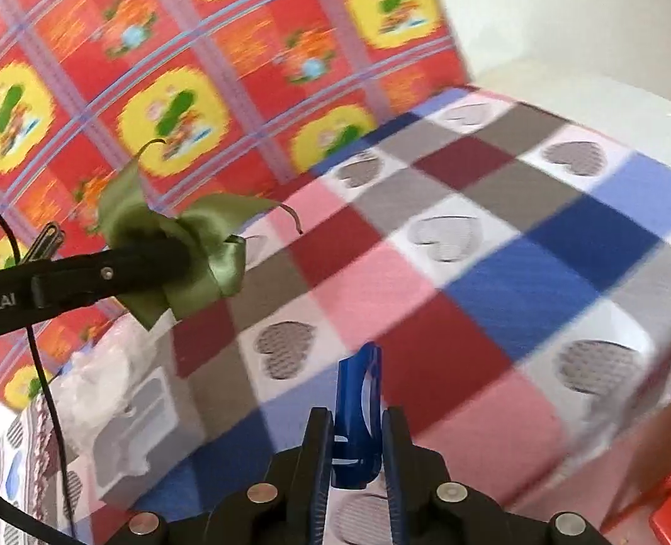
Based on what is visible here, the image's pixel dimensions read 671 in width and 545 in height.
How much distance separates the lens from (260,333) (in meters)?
0.309

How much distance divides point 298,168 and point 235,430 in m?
0.308

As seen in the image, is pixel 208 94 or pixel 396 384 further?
pixel 208 94

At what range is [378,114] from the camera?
0.451 metres

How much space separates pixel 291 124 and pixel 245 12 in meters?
0.143

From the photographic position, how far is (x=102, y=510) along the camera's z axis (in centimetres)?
24.5

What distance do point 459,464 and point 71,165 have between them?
0.440 meters

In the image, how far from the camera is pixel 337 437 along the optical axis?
109mm

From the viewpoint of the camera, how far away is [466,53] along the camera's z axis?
1.454 feet

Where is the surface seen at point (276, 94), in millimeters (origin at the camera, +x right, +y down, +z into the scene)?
(-66, -197, 393)

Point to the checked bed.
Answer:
(486, 275)

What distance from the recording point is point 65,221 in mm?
356

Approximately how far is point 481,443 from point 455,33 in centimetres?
48.3

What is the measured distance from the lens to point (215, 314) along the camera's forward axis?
0.351m

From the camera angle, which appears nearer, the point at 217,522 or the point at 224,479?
the point at 217,522

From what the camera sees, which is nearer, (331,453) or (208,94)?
(331,453)

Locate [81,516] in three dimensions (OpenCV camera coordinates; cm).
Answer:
(-24.4, 21.4, 24.7)

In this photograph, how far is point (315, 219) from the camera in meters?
0.385
